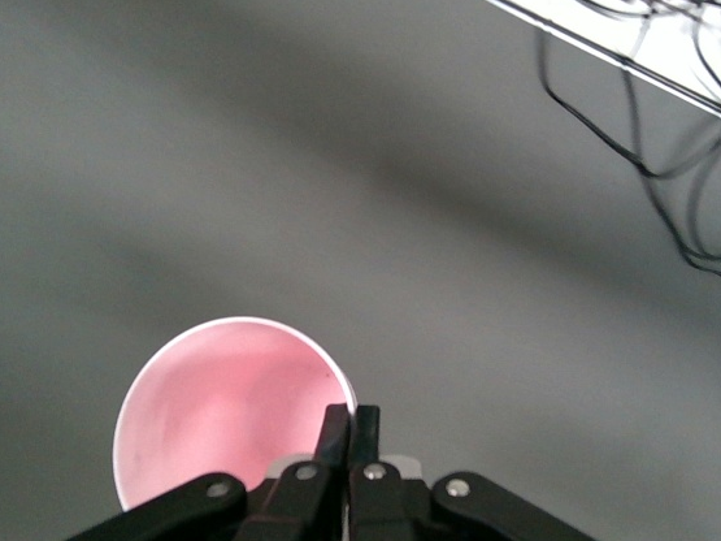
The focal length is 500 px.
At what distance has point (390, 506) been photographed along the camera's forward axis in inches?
4.18

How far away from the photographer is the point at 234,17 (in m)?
0.459

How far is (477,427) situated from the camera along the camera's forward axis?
0.512 meters

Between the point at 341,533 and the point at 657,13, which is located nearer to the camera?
the point at 341,533

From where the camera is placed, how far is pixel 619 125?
0.476 meters

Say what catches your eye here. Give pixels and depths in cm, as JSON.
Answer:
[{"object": "pink cup", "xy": [217, 399], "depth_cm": 20.0}]

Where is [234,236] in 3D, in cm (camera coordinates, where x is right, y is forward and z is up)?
(-12.0, 48.4, 3.3)

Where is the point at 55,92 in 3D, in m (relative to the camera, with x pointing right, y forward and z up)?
(-0.282, 0.466, 0.164)

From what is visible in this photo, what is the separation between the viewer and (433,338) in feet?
1.638

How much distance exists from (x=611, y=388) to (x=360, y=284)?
28.0 cm

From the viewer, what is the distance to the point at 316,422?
0.758ft

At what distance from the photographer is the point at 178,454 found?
0.600 ft

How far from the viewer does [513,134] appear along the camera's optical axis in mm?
475

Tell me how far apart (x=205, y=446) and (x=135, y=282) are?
1.115 feet

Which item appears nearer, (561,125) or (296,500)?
(296,500)

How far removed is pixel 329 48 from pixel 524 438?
16.95 inches

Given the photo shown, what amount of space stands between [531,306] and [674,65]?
0.882 ft
